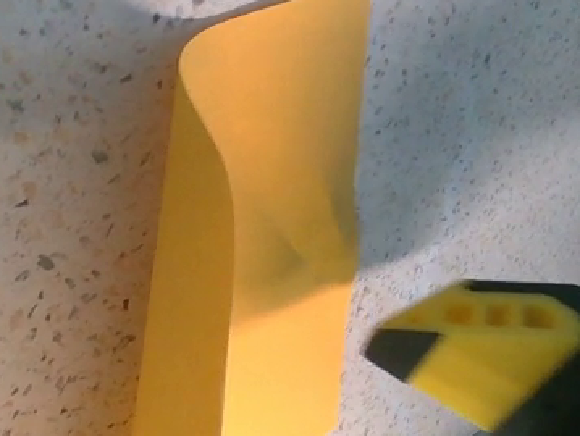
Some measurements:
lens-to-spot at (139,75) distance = 13.6 centimetres
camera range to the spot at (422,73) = 22.5 centimetres
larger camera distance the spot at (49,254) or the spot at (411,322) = The spot at (411,322)
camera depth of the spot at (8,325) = 13.3 centimetres
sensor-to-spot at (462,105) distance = 25.7 centimetres
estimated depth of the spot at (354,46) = 18.9 centimetres
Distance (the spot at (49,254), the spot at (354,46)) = 10.7 centimetres
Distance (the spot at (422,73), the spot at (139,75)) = 11.8 centimetres
